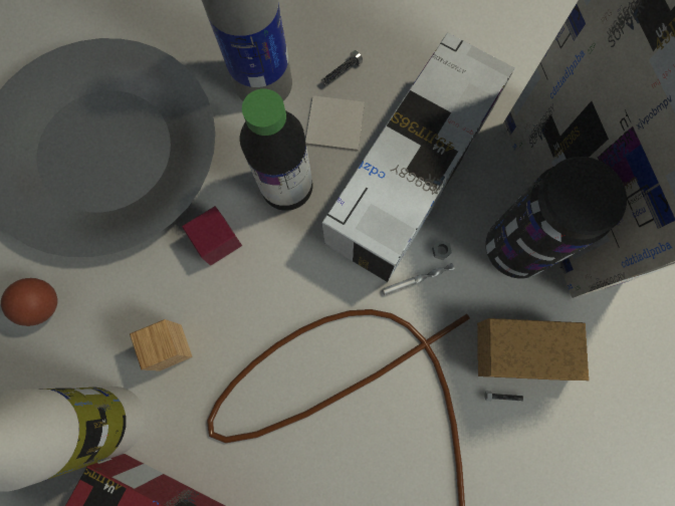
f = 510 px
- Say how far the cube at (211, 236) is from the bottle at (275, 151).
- about 0.116 metres
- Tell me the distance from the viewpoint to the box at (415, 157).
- about 0.432 metres
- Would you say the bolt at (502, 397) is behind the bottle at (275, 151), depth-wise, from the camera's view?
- yes
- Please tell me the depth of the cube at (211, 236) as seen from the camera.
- about 0.459 metres
